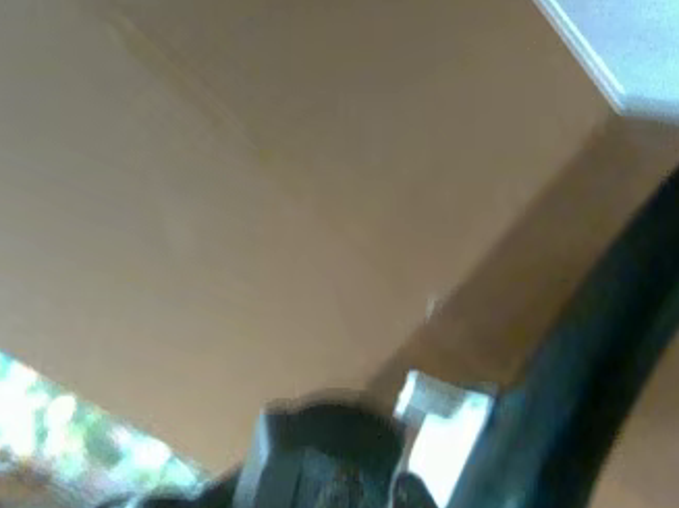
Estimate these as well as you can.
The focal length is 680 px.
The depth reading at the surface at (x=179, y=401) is 92.8cm.
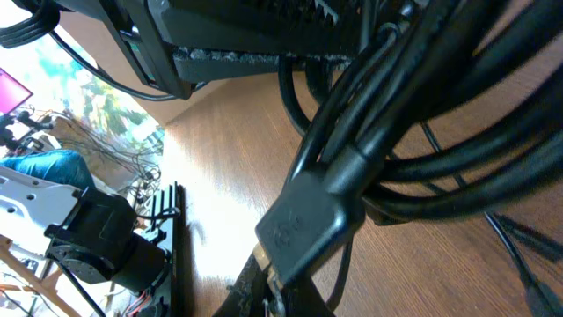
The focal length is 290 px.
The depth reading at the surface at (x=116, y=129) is 225.8cm.
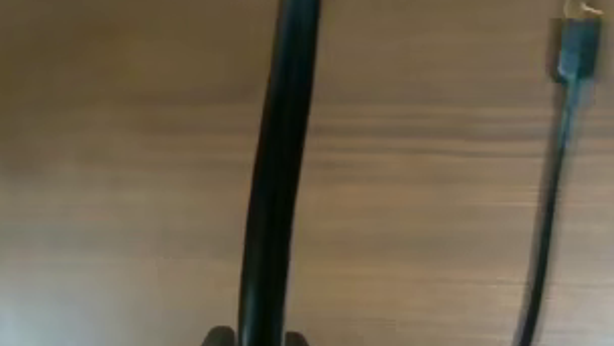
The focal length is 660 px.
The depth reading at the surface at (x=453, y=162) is 37.9cm.
